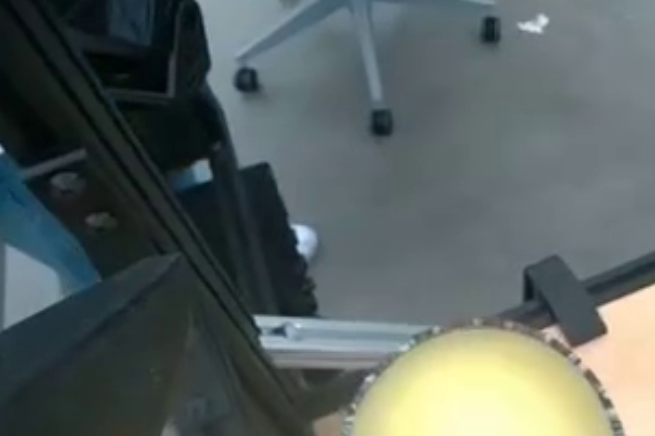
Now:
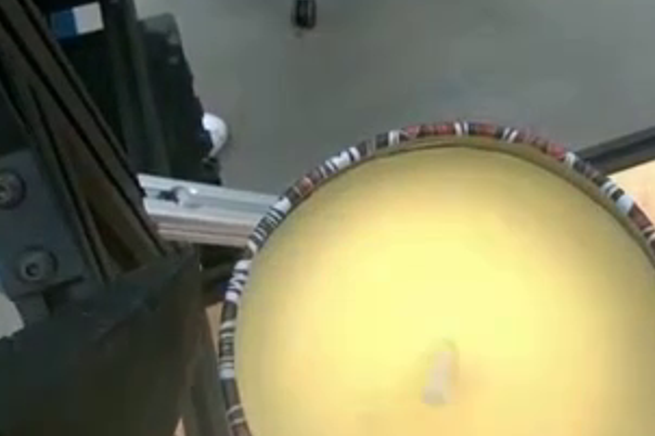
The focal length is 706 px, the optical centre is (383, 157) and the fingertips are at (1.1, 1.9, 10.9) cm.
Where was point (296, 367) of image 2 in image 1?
out of view
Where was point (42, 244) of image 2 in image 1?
[202, 392]
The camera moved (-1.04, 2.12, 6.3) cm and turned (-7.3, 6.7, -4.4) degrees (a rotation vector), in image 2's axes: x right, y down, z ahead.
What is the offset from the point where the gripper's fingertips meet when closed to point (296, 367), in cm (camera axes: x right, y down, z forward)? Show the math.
Match in image 1: out of view, so can't triangulate
Depth by eye ~ 9.0 cm
Right of the camera = (x - centre x) * depth / focal length = (296 - 383) * 9.0 / 706 = -1.1 cm
Down from the camera = (y - centre y) * depth / focal length = (367 - 157) * 9.0 / 706 = 2.7 cm
Offset = (right, down, depth) - fingertips = (-1.1, 2.7, 9.0) - (1.1, 1.9, 10.9) = (-2.2, 0.8, -1.9) cm
Between the fingers? maybe
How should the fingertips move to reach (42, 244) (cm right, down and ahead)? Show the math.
Match in image 1: (202, 392)
Lens distortion: small
Without the rotation = (202, 392) rotated by (7.3, -6.7, 4.4) degrees = (104, 285)
Disparity in x = 104 - 42 = 62 px
Pixels from centre = 104 - 383 = -279 px
Depth = (focal length * move right - pixels from centre * move ahead) / disparity = (706 * (-1.04) - (-279) * 6.3) / 62 = (-734.24 - (-1757.7)) / 62 = 1023.46 / 62 = 16.5 cm
Right of the camera = (x - centre x) * depth / focal length = (42 - 383) * 16.5 / 706 = -8.0 cm
Down from the camera = (y - centre y) * depth / focal length = (244 - 157) * 16.5 / 706 = 2.0 cm
Offset = (right, down, depth) - fingertips = (-8.0, 2.0, 16.5) - (1.1, 1.9, 10.9) = (-9.1, 0.1, 5.6) cm
Between the fingers? no
